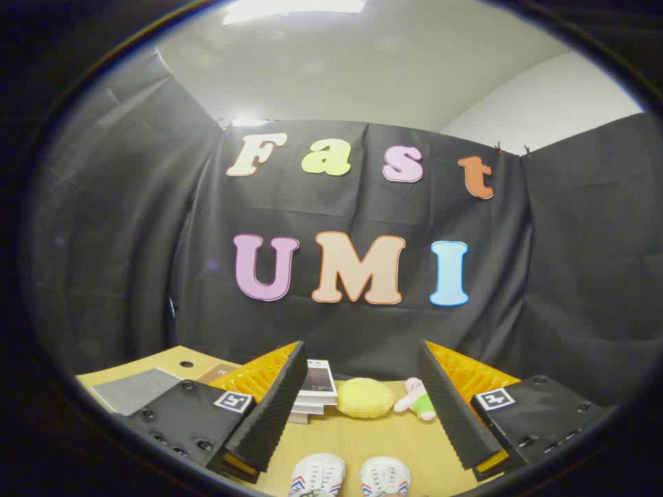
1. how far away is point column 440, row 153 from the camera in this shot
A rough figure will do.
Roughly 38 inches.
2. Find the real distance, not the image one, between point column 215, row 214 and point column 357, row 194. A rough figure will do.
Roughly 28 inches.
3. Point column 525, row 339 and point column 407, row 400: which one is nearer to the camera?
Point column 407, row 400.
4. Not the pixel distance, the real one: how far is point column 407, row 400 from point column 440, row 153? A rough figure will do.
Roughly 48 inches.
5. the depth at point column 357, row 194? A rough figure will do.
Roughly 39 inches.
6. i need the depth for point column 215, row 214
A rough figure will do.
Roughly 40 inches.
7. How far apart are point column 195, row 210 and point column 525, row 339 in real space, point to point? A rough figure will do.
Roughly 69 inches.
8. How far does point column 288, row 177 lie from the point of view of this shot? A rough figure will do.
Roughly 41 inches.
